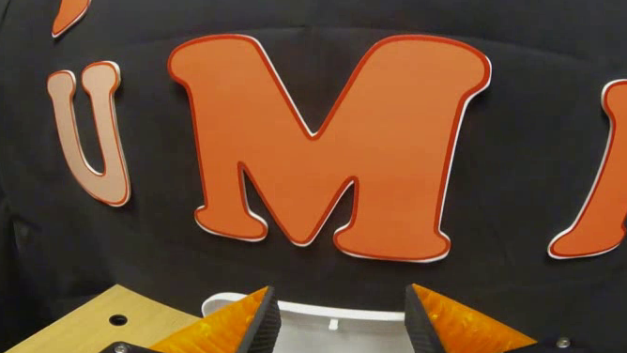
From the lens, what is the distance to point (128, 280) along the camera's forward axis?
58.9 centimetres

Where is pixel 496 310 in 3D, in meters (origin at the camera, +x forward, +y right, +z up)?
(0.366, 0.280, -0.246)

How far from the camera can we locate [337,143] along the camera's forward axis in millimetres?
299

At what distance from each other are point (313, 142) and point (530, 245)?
0.313 meters

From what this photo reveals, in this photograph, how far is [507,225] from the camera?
30.2 cm

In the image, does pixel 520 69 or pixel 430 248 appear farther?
pixel 430 248

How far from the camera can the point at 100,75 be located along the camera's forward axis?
1.117 ft

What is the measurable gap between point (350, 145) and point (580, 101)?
0.274 meters

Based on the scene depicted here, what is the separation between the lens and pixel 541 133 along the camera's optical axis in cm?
25.3

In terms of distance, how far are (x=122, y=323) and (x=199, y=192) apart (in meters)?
0.541

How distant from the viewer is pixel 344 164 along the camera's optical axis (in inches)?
12.07

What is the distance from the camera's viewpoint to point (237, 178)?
1.136 ft

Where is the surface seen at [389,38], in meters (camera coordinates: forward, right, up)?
(0.253, 0.072, 0.150)

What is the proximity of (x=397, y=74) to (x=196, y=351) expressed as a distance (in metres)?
0.282

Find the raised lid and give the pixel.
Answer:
(335,345)

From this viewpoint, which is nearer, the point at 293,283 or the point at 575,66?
the point at 575,66

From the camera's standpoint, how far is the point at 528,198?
0.926 ft

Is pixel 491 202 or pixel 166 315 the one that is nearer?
pixel 491 202
